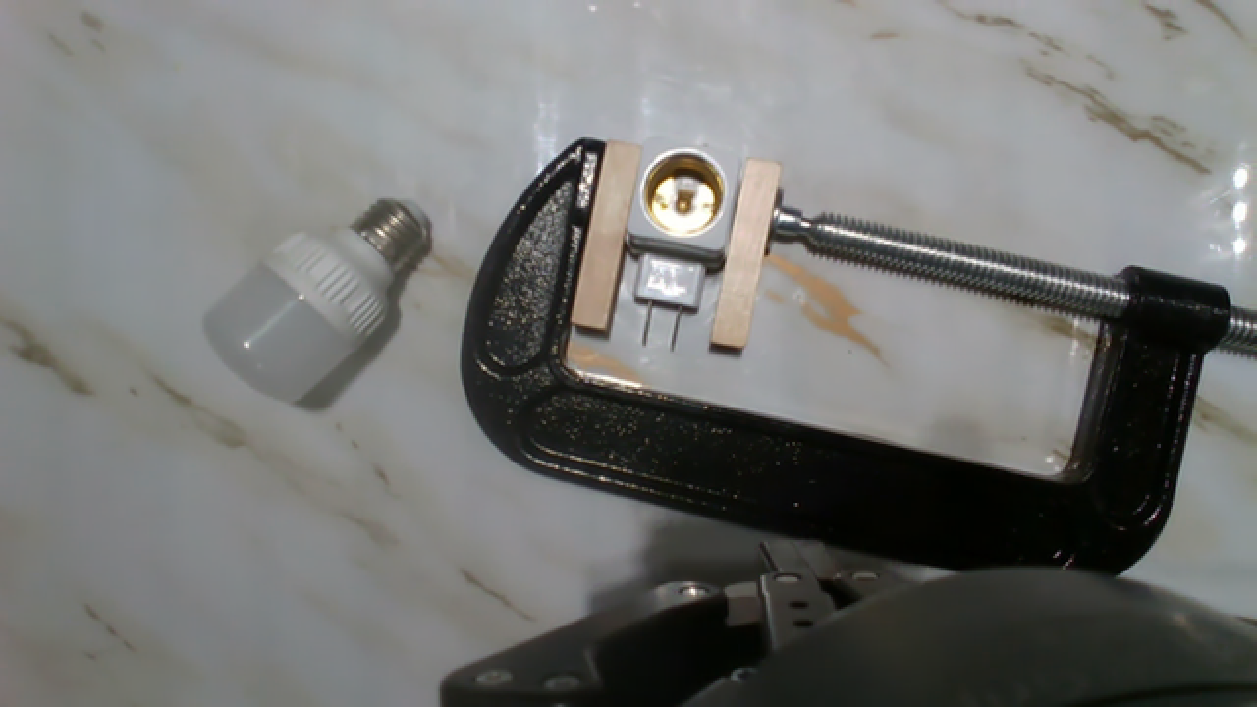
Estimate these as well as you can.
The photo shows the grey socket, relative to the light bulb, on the right.
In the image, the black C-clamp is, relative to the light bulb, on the right.
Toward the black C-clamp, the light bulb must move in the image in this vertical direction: down.
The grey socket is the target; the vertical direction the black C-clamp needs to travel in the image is up.
